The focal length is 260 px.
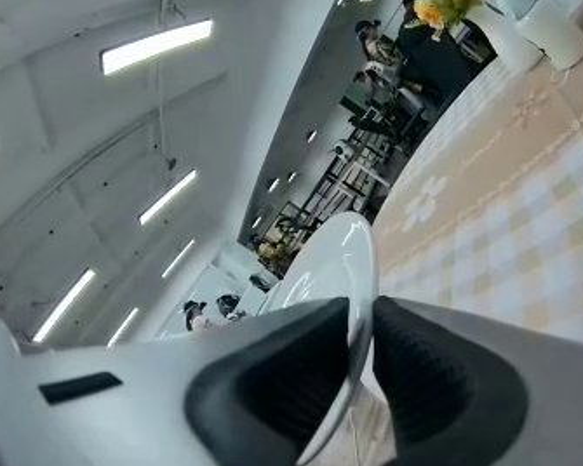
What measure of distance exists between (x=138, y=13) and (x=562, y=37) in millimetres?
2817

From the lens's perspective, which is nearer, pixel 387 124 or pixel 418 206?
pixel 418 206

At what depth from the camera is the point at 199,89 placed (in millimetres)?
3301

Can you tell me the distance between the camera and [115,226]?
3.979 metres

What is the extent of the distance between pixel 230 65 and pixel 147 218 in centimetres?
252.1

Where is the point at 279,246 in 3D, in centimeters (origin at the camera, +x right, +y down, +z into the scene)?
(-19.9, 21.2, 434.5)

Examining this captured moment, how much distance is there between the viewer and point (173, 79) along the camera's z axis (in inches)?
109.56

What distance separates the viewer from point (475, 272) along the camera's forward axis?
302mm

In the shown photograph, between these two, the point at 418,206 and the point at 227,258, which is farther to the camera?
the point at 227,258

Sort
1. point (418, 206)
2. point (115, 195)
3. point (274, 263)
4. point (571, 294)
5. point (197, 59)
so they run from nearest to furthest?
point (571, 294)
point (418, 206)
point (197, 59)
point (115, 195)
point (274, 263)

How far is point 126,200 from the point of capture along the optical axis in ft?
12.540

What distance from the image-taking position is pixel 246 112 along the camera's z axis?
3.890 m

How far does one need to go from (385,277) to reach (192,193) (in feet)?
15.188

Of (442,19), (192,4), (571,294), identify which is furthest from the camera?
(192,4)

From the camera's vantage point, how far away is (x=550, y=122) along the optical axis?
24.2 centimetres

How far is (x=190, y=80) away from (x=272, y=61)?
112.6 cm

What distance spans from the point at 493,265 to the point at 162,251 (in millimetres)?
5399

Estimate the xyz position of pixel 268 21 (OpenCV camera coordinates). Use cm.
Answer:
(-42.9, -263.3, 269.8)

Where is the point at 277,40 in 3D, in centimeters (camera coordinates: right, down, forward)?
(-29.7, -244.8, 285.5)

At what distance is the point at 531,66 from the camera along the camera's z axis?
322mm

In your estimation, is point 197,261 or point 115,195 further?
point 197,261

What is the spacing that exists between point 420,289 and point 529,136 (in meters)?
0.323

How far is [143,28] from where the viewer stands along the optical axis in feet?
6.111
